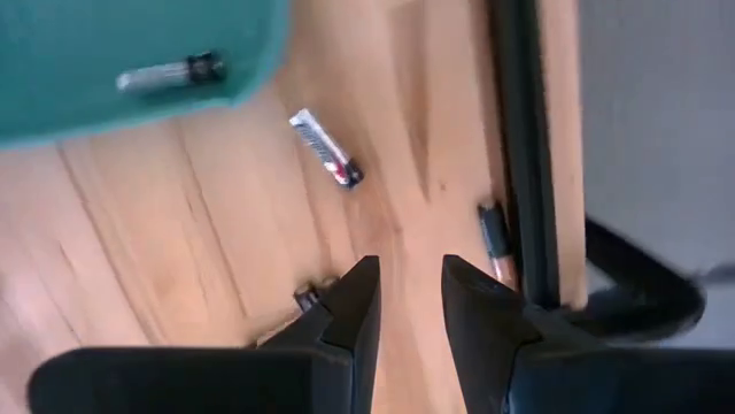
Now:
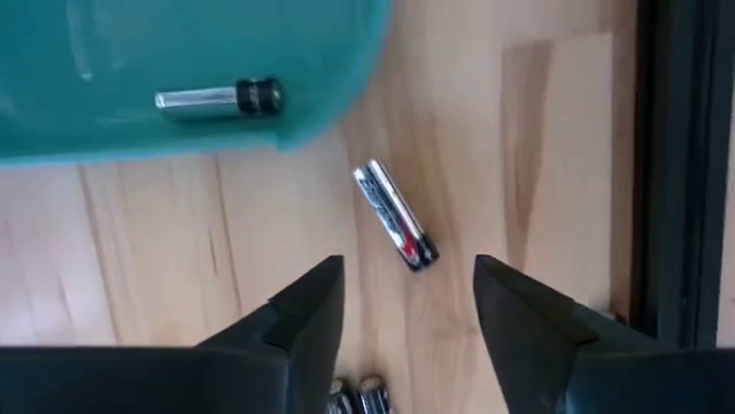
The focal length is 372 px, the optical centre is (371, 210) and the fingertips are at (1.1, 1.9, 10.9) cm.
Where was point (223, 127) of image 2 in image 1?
[179, 95]
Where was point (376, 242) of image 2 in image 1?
[315, 171]
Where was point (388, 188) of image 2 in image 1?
[319, 129]
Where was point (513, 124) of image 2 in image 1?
[405, 69]
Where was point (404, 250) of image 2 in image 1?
[337, 174]
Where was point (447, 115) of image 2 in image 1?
[354, 66]
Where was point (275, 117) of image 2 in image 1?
[220, 83]
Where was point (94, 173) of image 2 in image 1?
[72, 151]
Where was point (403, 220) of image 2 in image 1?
[333, 152]
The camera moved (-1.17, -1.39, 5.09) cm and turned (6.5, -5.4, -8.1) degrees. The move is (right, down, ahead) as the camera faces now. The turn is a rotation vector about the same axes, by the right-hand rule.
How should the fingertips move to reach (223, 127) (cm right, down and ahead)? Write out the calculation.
Same point in image 1: (179, 95)
Lens distortion: small, but the point shifts too little to triangulate reliably
Estimated depth ≈ 15.4 cm
Right of the camera = (x - centre x) * depth / focal length = (223 - 371) * 15.4 / 372 = -6.1 cm
Down from the camera = (y - centre y) * depth / focal length = (127 - 210) * 15.4 / 372 = -3.4 cm
From the fingertips = (right, down, depth) - fingertips = (-6.1, -3.4, 15.4) - (1.1, 1.9, 10.9) = (-7.2, -5.3, 4.5) cm
Is that point where the fingertips would close? no
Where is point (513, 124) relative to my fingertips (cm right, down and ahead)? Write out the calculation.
Same point in image 1: (405, 69)
Lens distortion: small
Without the rotation = (405, 69) rotated by (-6.5, 5.4, 8.1) degrees = (455, 122)
Disparity in x = 455 - 513 = -58 px
Pixels from centre = 455 - 371 = 84 px
Depth = (focal length * move right - pixels from centre * move ahead) / disparity = (372 * (-1.17) - 84 * 5.09) / (-58) = (-435.24 - 427.56) / (-58) = -862.8 / (-58) = 14.9 cm
Right of the camera = (x - centre x) * depth / focal length = (513 - 371) * 14.9 / 372 = 5.7 cm
Down from the camera = (y - centre y) * depth / focal length = (124 - 210) * 14.9 / 372 = -3.4 cm
From the fingertips = (right, down, depth) - fingertips = (5.7, -3.4, 14.9) - (1.1, 1.9, 10.9) = (4.6, -5.3, 4.0) cm
Is that point where the fingertips would close? no
